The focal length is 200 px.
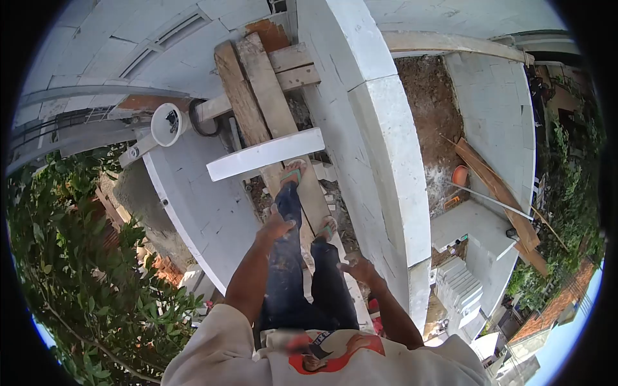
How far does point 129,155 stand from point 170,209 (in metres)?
0.589

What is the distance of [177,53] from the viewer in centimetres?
73.1

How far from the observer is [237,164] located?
35.16 inches

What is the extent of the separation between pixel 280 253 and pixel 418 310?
0.694 m

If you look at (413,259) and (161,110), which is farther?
(161,110)

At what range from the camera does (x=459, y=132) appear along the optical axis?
107.24 inches

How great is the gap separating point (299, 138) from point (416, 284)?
2.565 feet

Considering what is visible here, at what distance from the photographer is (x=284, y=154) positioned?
887 millimetres

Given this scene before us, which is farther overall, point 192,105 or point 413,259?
point 192,105

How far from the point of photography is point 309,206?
1160 mm

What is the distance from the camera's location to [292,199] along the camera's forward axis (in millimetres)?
916

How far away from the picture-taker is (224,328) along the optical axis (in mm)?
214

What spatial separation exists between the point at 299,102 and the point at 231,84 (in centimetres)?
209.8

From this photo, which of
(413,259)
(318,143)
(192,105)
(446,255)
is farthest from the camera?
(446,255)

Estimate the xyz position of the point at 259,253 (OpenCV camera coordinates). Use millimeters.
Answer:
(-122, 149, 457)

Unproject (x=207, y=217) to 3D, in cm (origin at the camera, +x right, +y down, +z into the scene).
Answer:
(-103.4, 26.0, 179.4)

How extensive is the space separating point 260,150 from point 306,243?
681 mm

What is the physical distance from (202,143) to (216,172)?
3.930 ft

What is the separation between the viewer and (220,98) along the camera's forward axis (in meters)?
1.065

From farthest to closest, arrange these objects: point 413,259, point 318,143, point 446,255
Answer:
point 446,255
point 318,143
point 413,259

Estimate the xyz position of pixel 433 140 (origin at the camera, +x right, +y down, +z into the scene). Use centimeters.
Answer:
(203.9, -84.2, 273.0)

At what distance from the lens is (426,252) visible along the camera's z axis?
22.19 inches
